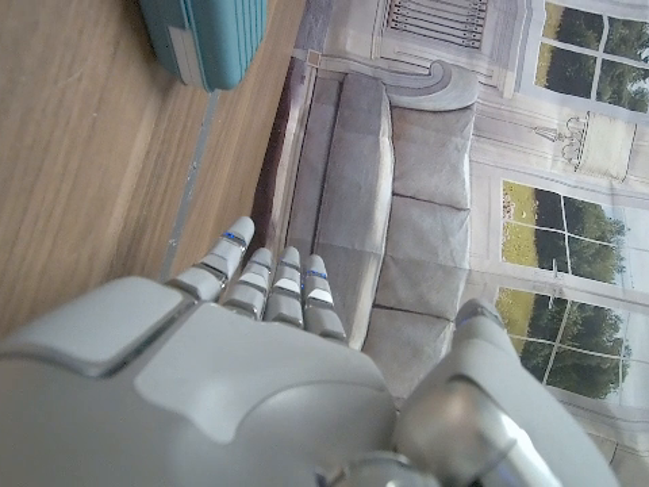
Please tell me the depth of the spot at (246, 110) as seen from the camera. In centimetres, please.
Approximately 38 cm.
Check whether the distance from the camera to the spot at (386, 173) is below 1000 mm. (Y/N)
Y.
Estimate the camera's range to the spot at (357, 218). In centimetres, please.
Approximately 52 cm.
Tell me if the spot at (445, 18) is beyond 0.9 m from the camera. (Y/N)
N.
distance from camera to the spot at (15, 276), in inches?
Approximately 5 in.
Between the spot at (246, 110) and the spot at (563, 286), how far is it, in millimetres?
Approximately 579 mm.
